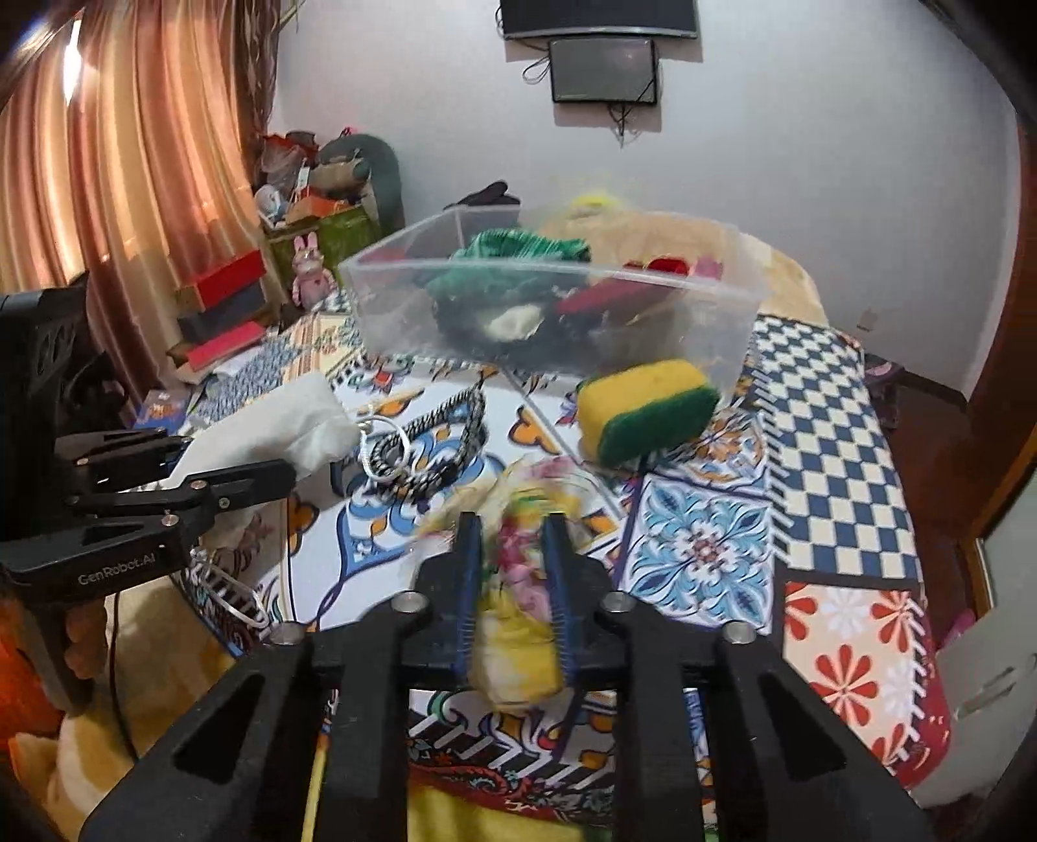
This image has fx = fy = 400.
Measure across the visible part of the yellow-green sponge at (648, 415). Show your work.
Real size ≈ 3.9 cm
Edges: (633, 368), (660, 449)
Size in pixels = √((660 - 633)² + (449 - 368)²) = 85 px
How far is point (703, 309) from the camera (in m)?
0.169
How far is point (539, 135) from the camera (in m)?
1.276
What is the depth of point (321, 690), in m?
0.062
